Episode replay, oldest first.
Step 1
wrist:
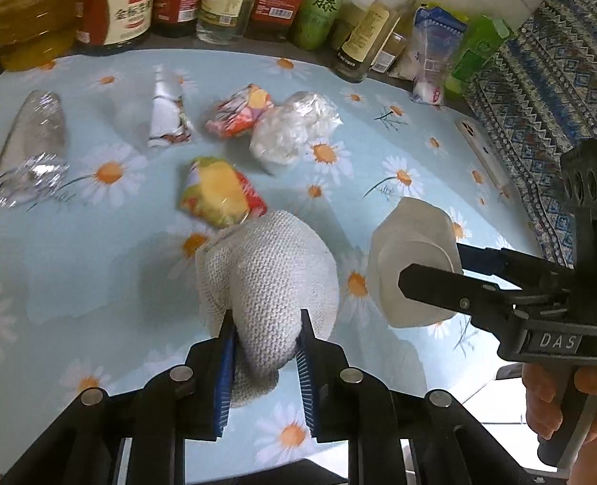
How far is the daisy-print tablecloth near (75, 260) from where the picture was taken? 16.4 centimetres.
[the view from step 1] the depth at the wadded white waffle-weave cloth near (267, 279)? 10.7 centimetres.
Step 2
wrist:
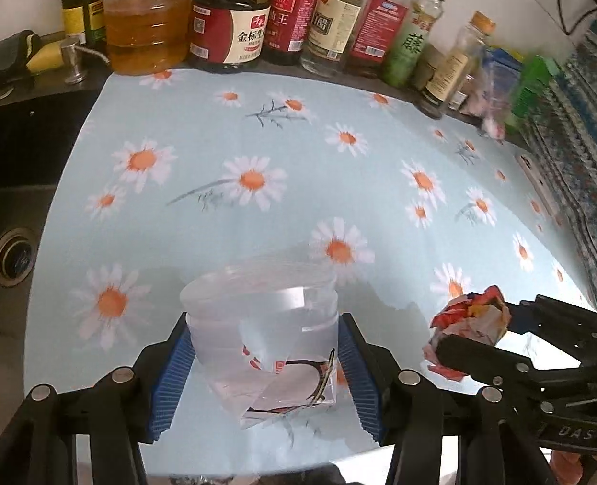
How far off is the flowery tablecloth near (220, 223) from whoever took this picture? 23.1 centimetres.
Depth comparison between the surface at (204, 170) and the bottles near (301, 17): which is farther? The bottles near (301, 17).
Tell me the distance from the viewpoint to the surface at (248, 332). 8.5 centimetres.
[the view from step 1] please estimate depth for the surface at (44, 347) 13.2 centimetres.
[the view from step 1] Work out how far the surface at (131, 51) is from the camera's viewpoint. 25.5 centimetres.
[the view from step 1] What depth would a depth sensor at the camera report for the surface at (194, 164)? 20.6 centimetres.
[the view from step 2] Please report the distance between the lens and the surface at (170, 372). 7.8 centimetres.
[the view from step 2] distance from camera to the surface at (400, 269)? 25.8 centimetres.
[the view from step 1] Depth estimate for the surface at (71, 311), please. 15.1 centimetres.
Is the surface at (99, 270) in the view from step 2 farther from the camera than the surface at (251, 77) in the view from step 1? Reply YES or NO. NO.
